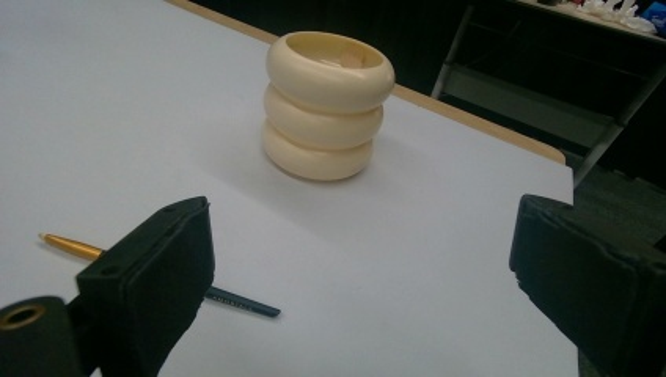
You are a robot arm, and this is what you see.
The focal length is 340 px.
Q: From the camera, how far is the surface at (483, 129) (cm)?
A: Looks like 50.0 cm.
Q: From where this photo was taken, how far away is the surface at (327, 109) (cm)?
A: Around 24.9 cm.
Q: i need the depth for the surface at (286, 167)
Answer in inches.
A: About 11.4 in from the camera.
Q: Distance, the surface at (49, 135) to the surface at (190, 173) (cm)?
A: Looks like 12.2 cm.
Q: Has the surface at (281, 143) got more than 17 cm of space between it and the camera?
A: yes
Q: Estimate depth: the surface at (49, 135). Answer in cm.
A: The surface at (49, 135) sits about 27.8 cm away.
